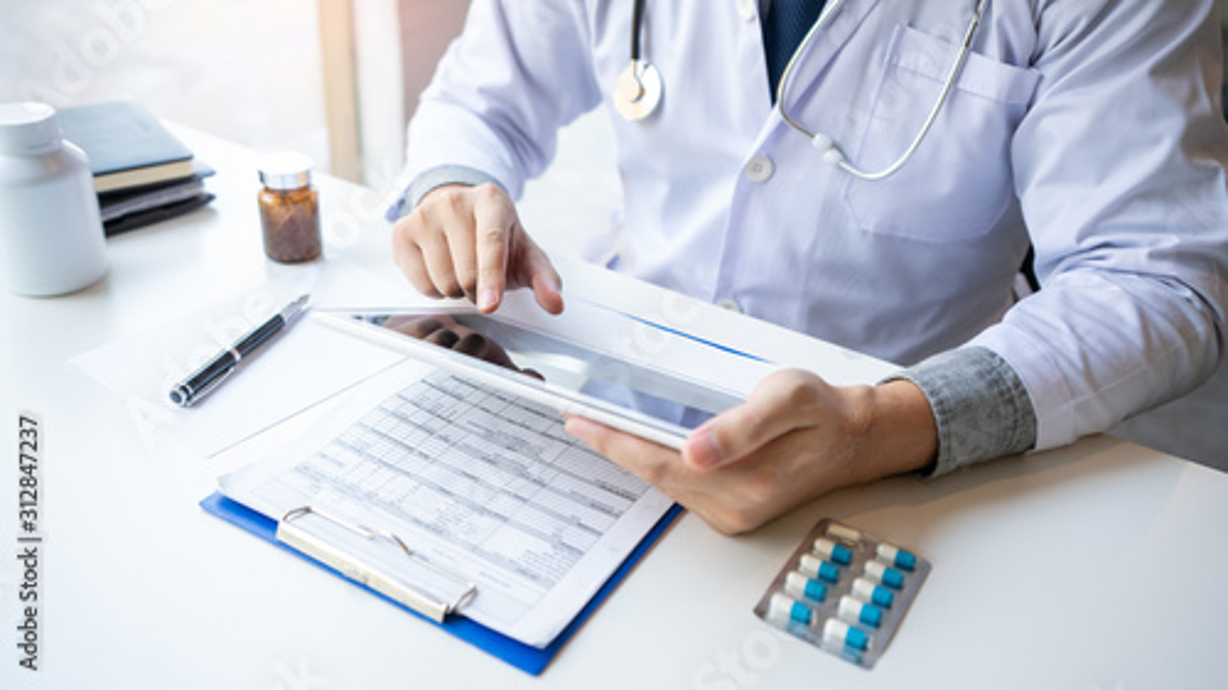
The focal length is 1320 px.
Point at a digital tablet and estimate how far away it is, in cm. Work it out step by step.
Location: (556, 362)
Edge pixels: (315, 313), (733, 406)
Apparent size = sqrt((733 - 315)^2 + (406 - 313)^2) = 428 px
Actual size ≈ 25.0 cm
Distance from the camera = focal length * actual size / apparent size = 1320 * 25.0 / 428 = 77.1 cm
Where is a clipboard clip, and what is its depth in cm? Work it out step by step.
Location: (369, 570)
Edge pixels: (278, 521), (465, 605)
Apparent size = sqrt((465 - 278)^2 + (605 - 521)^2) = 205 px
Actual size ≈ 10.4 cm
Distance from the camera = focal length * actual size / apparent size = 1320 * 10.4 / 205 = 67.0 cm
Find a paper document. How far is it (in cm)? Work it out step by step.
Location: (465, 494)
Edge pixels: (229, 475), (637, 543)
Apparent size = sqrt((637 - 229)^2 + (543 - 475)^2) = 414 px
Actual size ≈ 23.0 cm
Distance from the camera = focal length * actual size / apparent size = 1320 * 23.0 / 414 = 73.3 cm
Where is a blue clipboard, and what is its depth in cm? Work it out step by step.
Location: (458, 624)
Edge pixels: (202, 507), (590, 615)
Apparent size = sqrt((590 - 202)^2 + (615 - 507)^2) = 403 px
Actual size ≈ 19.8 cm
Distance from the camera = focal length * actual size / apparent size = 1320 * 19.8 / 403 = 64.9 cm
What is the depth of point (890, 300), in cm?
102.9
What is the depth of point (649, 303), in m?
0.945
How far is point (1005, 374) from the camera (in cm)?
78.7
